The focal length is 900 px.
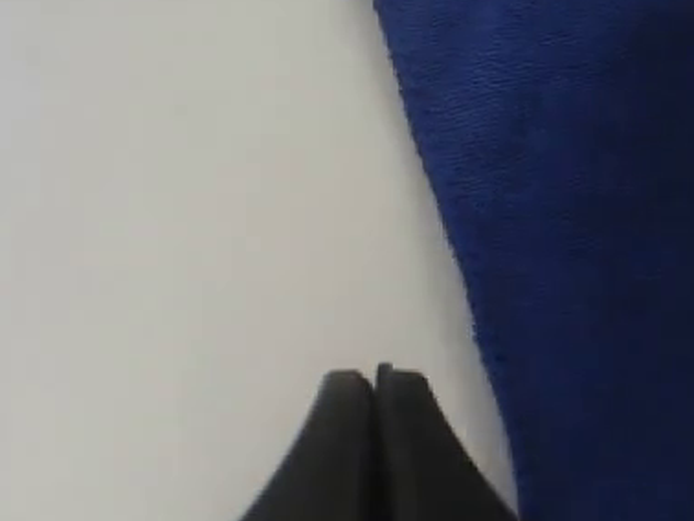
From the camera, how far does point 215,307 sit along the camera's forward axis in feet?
0.648

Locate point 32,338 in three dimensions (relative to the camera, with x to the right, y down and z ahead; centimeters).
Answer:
(-6.7, 1.6, 19.6)

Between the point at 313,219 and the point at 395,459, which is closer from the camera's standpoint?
the point at 395,459

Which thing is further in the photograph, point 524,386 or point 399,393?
point 524,386

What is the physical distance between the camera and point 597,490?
0.599ft

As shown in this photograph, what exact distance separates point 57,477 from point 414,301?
82 millimetres

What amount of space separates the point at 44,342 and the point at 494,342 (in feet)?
0.313

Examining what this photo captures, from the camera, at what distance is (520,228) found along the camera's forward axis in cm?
19.6

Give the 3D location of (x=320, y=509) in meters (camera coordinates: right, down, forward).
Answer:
(-0.002, 0.023, 0.085)

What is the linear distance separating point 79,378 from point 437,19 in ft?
0.376

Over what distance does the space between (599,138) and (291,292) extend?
7.7 cm

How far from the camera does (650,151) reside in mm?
200

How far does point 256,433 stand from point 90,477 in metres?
0.034

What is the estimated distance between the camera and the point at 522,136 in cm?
20.1

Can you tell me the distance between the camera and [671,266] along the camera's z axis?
0.193 m

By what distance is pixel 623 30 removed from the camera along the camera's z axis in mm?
206

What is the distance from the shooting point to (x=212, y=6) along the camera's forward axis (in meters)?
0.218

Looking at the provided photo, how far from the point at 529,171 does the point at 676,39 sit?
4.7 cm

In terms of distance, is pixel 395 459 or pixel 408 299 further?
pixel 408 299

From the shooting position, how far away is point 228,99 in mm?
211

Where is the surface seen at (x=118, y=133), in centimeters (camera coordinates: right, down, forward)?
(-5.3, -3.0, 20.9)
